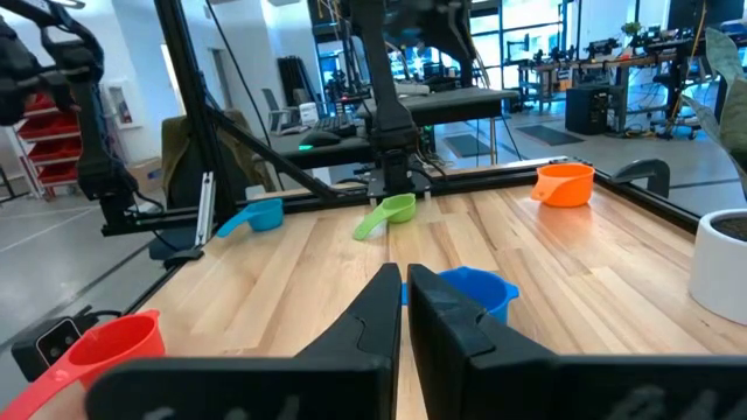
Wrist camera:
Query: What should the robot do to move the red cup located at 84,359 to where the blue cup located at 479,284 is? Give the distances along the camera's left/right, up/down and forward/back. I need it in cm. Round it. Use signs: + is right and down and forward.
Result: [37, -7, 2]
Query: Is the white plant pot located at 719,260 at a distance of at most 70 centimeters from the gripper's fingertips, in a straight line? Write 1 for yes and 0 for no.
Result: 1
